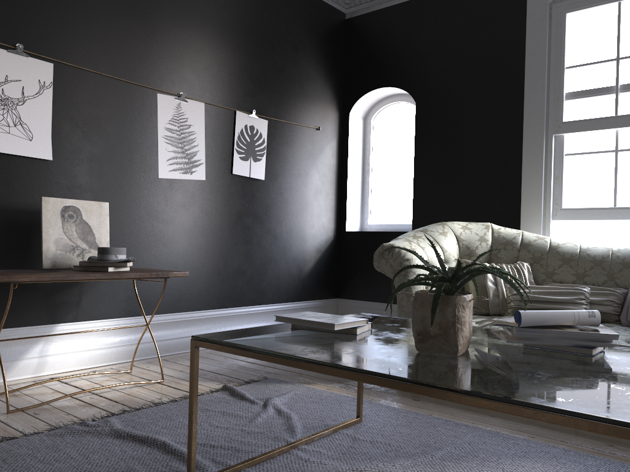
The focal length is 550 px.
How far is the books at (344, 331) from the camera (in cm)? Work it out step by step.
Edges: (291, 329), (371, 328)
Real span: about 32.8 cm
Span in the image = sqrt((371 - 291)^2 + (329 - 328)^2) = 80 px
Distance from the camera = focal length * real span / span in the image = 550 * 32.8 / 80 = 225.5 cm
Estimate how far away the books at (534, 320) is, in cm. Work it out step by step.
Edges: (489, 319), (600, 318)
Real span: about 40.1 cm
Span in the image = sqrt((600 - 489)^2 + (319 - 318)^2) = 111 px
Distance from the camera = focal length * real span / span in the image = 550 * 40.1 / 111 = 198.7 cm
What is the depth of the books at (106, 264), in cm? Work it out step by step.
Edges: (78, 264), (133, 264)
Real span: about 33.4 cm
Span in the image = 133 - 78 = 55 px
Distance from the camera = focal length * real span / span in the image = 550 * 33.4 / 55 = 334.0 cm
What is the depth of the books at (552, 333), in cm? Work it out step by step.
Edges: (506, 334), (618, 334)
Real span: about 39.8 cm
Span in the image = 618 - 506 = 112 px
Distance from the camera = focal length * real span / span in the image = 550 * 39.8 / 112 = 195.4 cm
